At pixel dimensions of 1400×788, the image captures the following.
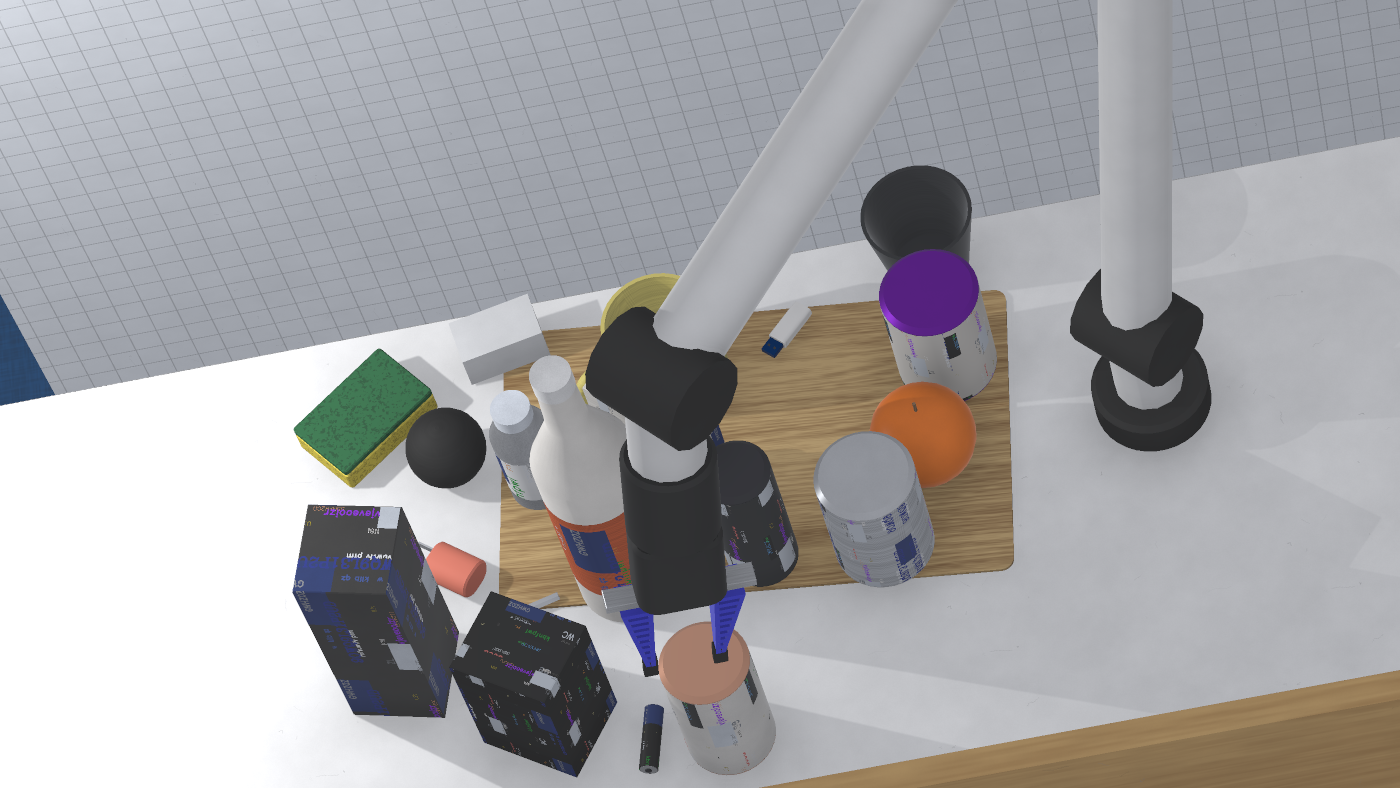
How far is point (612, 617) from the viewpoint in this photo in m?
4.17

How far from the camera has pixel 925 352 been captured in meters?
4.15

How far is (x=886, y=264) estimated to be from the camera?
422.8 cm

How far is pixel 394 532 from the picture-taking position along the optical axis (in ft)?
13.20

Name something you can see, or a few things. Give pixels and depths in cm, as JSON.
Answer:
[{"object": "block", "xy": [499, 339], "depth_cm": 427.7}]

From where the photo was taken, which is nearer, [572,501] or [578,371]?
[572,501]

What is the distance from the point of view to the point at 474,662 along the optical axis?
4.04 m

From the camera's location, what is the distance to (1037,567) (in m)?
4.14

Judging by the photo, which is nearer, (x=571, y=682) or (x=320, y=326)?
(x=571, y=682)

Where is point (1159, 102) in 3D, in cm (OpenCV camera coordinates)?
(31.4, -19.9, 387.2)

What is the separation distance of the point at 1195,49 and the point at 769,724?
908 mm

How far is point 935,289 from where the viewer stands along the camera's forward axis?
4.14m

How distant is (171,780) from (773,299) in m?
0.58

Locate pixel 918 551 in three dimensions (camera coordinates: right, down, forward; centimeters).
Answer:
(15.9, 11.5, 412.7)

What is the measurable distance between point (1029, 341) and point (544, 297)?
0.80 metres

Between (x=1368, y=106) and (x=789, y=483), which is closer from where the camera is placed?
(x=789, y=483)

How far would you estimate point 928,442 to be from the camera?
162.59 inches

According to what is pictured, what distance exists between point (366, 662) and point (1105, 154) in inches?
25.92
